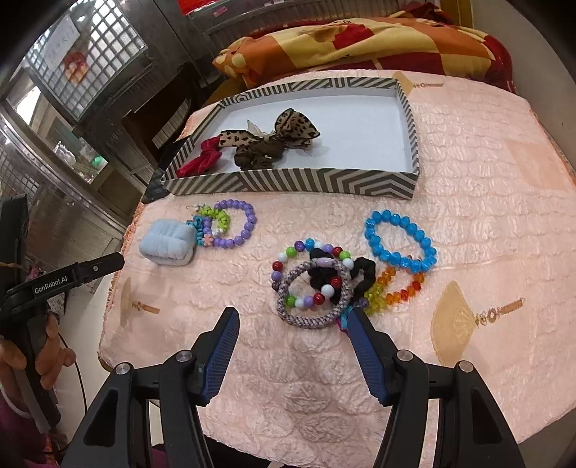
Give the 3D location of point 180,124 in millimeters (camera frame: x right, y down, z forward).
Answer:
(-329, -390, 521)

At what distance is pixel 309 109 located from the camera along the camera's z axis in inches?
11.52

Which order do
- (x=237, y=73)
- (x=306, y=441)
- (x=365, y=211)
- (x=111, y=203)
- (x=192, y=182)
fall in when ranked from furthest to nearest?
(x=111, y=203)
(x=237, y=73)
(x=192, y=182)
(x=365, y=211)
(x=306, y=441)

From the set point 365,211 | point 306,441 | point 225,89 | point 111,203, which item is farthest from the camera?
point 111,203

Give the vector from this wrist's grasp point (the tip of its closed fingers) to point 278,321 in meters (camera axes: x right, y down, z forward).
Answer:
(-0.011, 0.019, 0.050)

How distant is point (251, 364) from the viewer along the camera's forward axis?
170 millimetres

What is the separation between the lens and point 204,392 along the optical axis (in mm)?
62

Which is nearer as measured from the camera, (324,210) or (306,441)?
(306,441)

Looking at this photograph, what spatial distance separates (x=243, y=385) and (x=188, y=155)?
0.333m

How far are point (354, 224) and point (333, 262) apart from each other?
0.058 meters

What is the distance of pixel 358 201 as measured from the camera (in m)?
0.203

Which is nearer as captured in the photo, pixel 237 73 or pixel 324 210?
pixel 324 210

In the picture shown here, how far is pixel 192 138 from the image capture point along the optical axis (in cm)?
30.7

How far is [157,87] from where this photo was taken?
1.270ft

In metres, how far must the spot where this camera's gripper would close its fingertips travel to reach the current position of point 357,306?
0.054

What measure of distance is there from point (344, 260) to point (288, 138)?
0.176 meters

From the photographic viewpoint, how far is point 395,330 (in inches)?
5.88

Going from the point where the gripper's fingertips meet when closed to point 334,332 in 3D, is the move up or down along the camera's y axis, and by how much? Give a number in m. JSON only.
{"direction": "down", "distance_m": 0.024}

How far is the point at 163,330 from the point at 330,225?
0.210 m

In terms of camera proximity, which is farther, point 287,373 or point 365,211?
point 365,211

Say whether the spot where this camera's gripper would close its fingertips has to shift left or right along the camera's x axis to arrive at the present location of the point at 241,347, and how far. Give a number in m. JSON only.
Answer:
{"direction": "left", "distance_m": 0.044}

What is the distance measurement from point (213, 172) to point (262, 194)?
10.7 cm

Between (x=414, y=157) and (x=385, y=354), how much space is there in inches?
6.98

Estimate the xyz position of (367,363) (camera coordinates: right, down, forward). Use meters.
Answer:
(0.033, 0.047, 0.084)

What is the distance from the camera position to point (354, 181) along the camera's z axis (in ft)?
0.610

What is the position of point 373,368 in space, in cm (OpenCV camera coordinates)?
(3.3, 4.6, 7.7)

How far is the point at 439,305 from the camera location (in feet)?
0.475
